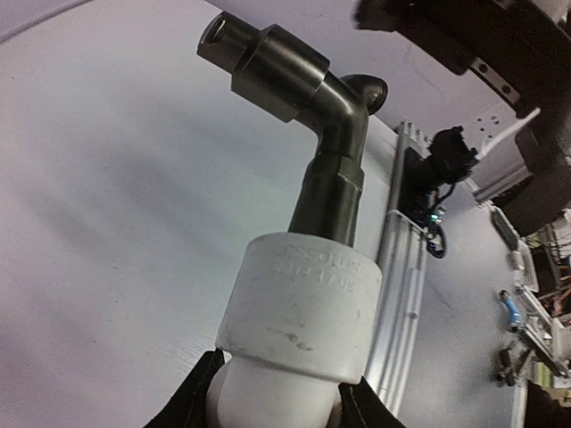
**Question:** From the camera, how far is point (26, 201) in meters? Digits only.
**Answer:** 0.251

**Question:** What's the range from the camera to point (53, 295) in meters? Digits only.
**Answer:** 0.231

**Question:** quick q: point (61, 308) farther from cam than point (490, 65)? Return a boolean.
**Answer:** True

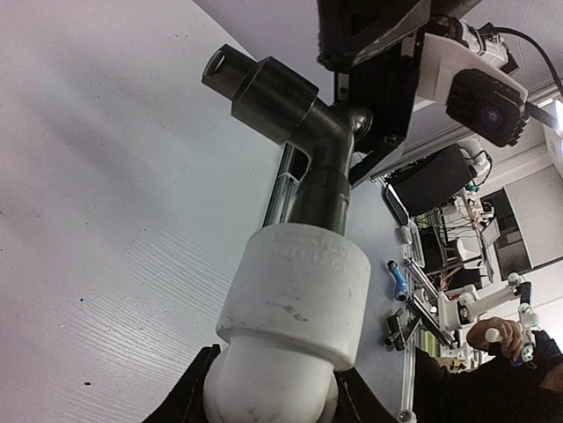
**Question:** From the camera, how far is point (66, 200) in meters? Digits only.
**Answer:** 0.254

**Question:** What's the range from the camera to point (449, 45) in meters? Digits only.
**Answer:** 0.155

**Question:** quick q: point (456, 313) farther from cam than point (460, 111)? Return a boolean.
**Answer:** True

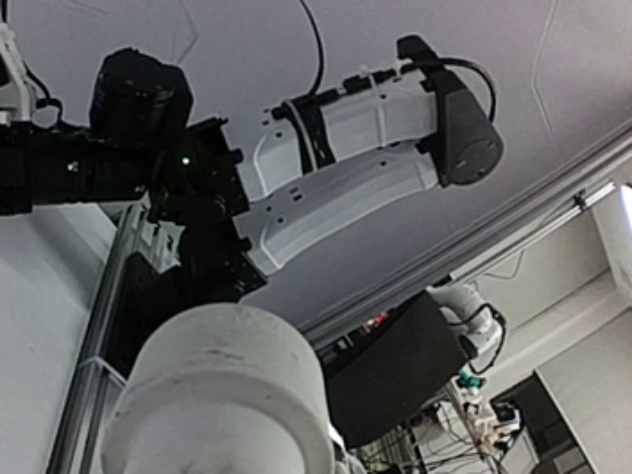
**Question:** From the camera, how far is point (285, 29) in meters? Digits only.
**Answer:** 0.685

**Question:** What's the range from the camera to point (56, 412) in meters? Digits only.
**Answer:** 0.438

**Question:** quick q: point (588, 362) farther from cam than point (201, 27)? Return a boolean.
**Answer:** True

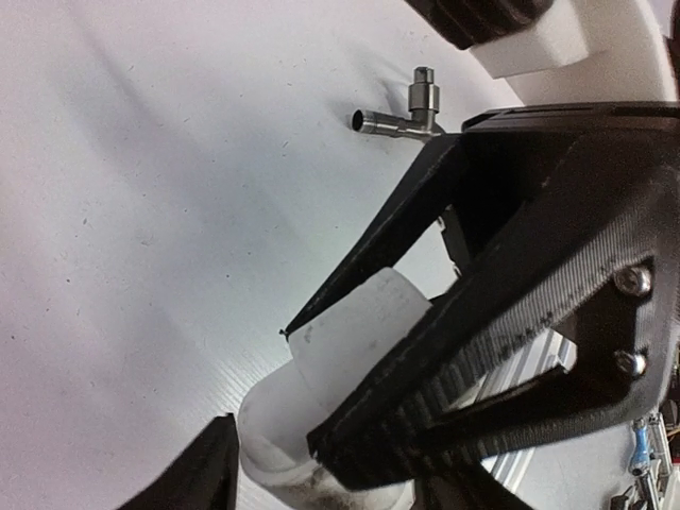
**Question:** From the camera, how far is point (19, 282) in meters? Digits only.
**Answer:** 0.147

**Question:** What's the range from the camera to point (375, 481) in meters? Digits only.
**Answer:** 0.061

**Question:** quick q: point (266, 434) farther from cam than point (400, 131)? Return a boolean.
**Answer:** False

